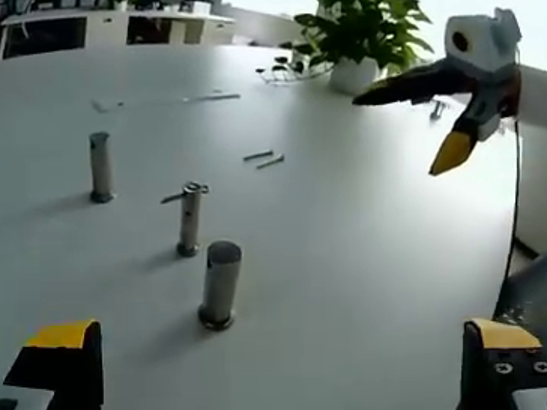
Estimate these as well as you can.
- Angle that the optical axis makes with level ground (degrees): 34
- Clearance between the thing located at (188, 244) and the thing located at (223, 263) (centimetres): 5
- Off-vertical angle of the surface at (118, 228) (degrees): 90
